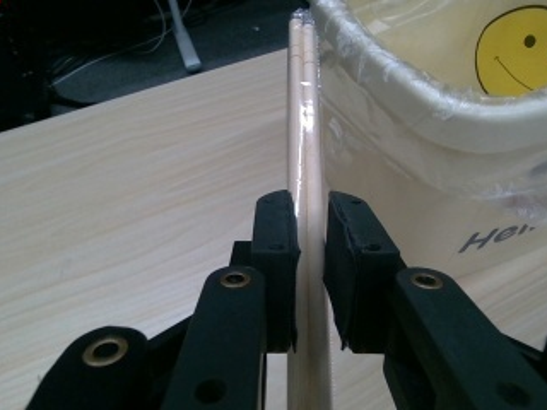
chopsticks pixel:
[303, 128]
